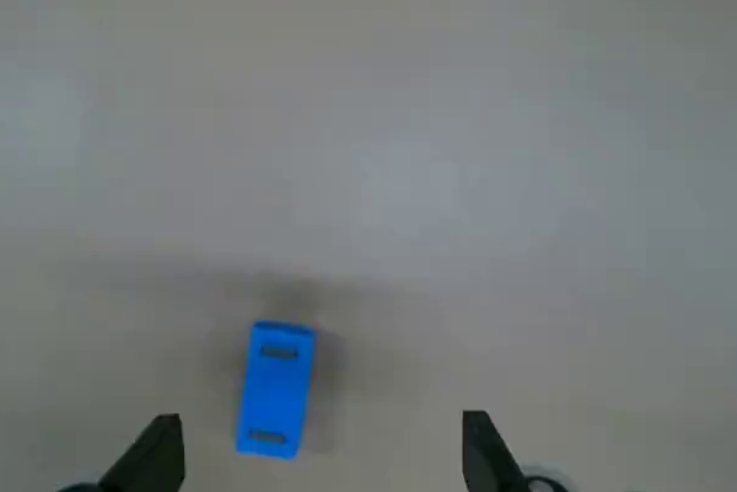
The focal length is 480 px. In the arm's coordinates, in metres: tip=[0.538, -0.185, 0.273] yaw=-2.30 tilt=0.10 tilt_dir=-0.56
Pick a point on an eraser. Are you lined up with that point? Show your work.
Eraser: at (275, 386)
Where the gripper would land: (349, 303)
Error right in the image ≈ -0.060 m
Error up in the image ≈ -0.065 m
Image right, in the arm's axes = (cos(yaw), sin(yaw)) = (cos(-2.30), sin(-2.30)) = (-0.666, -0.746)
Image up, in the arm's axes = (-sin(yaw), cos(yaw)) = (0.746, -0.666)
Move = error right × image right + error up × image up = -0.060 × (-0.666, -0.746) + (-0.065) × (0.746, -0.666) = (-0.009, 0.088) m
New position = tip + move = (0.538, -0.185) + (-0.009, 0.088) = (0.529, -0.097) m
Distance to move = √((-0.009)² + 0.088²) = 0.088 m
Lined up (within 0.02 m)? 0.088 ≥ 0.02, so no
